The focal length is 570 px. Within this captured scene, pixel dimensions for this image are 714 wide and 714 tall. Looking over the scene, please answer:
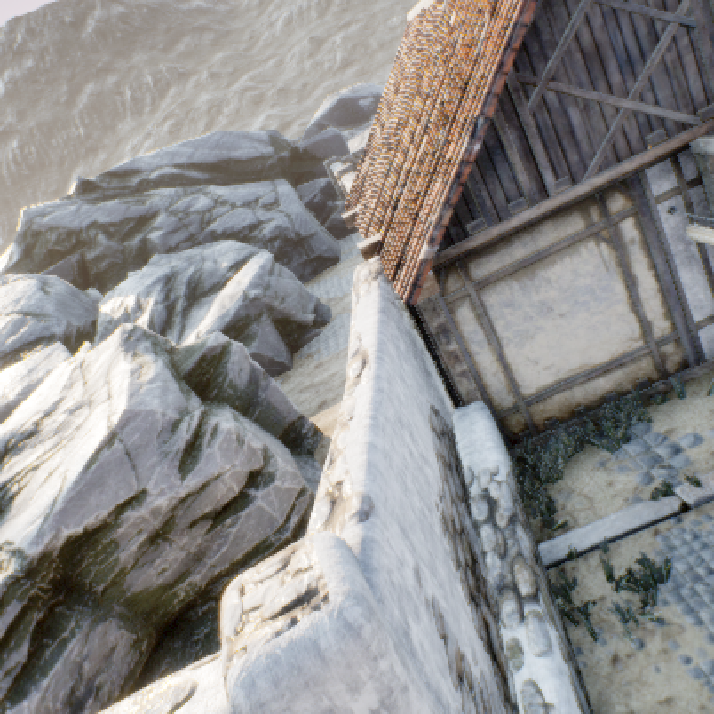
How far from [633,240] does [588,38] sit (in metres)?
2.42

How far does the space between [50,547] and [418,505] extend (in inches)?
173

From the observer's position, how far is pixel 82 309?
52.8 ft

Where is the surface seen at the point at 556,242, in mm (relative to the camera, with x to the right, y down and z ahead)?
(2377, -1410, 6927)

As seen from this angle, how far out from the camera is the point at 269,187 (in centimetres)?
2261

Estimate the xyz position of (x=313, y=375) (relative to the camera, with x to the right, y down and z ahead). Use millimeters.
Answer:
(-1047, 372, 13270)

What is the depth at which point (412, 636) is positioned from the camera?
3.21 metres

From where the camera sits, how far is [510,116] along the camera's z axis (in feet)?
19.8

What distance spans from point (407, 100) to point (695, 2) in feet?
14.2

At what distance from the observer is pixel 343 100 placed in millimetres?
31858

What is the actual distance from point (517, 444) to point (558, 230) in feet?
9.50

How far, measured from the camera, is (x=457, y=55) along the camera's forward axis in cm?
682

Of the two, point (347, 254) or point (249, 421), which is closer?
point (249, 421)

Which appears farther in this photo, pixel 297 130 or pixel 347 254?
pixel 297 130

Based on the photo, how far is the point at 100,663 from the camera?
6556mm

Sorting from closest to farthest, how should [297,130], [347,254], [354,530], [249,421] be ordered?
[354,530] → [249,421] → [347,254] → [297,130]

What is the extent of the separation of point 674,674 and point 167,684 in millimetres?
4144

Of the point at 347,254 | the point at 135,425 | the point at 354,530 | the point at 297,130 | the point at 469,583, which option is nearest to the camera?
the point at 354,530

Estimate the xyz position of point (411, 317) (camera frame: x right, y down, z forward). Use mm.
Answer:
(727, -591, 7938)

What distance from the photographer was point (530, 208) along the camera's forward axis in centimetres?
641

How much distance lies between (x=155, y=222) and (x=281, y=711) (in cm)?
2121

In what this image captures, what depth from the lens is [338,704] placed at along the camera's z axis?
2.59 metres

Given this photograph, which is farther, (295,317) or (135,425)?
(295,317)
